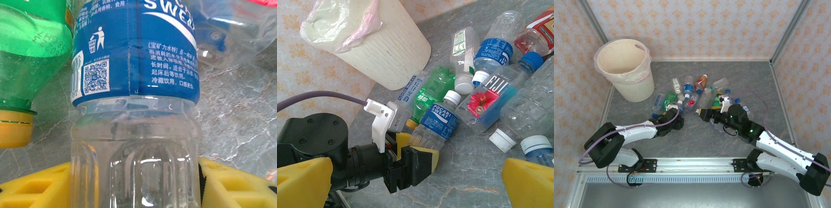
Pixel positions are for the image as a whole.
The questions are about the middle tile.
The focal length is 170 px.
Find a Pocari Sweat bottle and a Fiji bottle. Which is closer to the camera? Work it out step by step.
Pocari Sweat bottle: pixel (439, 121), depth ≈ 31.0 cm
Fiji bottle: pixel (489, 97), depth ≈ 26.9 cm
Depths: 26.9 < 31.0
Answer: Fiji bottle
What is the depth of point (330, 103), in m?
0.678
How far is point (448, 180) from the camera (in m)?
0.299
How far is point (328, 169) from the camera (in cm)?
9.1
